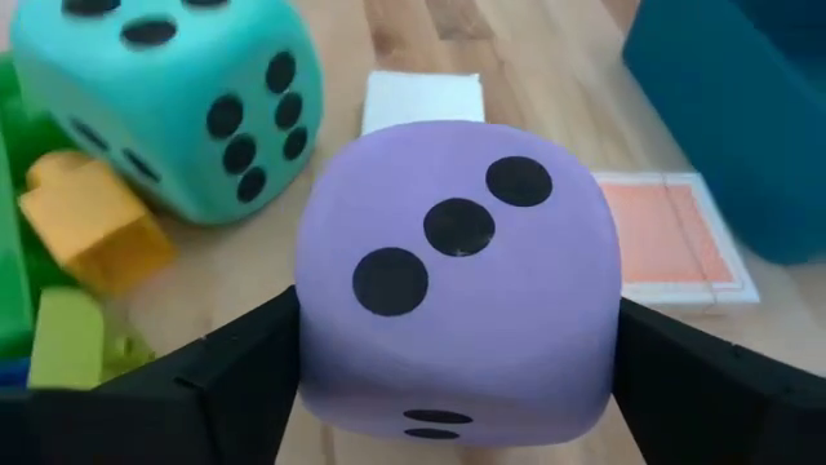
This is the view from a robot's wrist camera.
Tell me whether the hand should shift up or down, as the wrist camera sees it, to point at the lavender die.
Answer:
Up.
